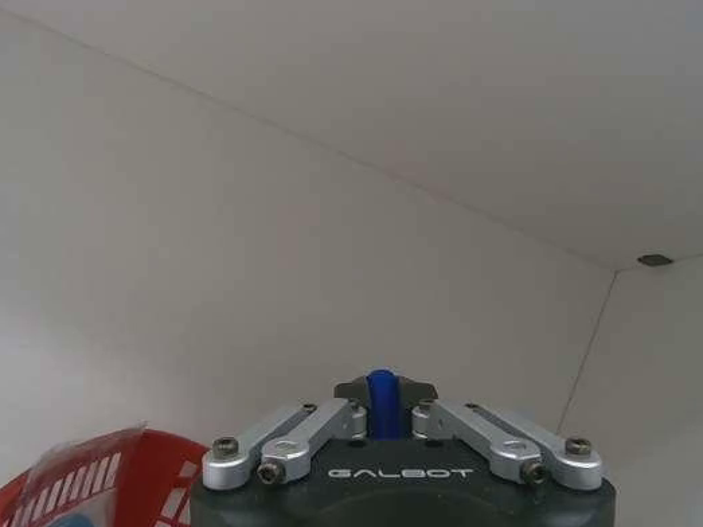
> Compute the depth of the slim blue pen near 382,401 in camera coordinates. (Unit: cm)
19.9 centimeters
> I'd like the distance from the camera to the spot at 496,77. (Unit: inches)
7.8 inches
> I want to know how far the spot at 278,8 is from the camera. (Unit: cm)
21.3 centimeters
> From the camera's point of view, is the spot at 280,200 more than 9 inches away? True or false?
true
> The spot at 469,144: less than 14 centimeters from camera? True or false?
false
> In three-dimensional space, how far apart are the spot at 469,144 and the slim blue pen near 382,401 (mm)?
136 millimeters
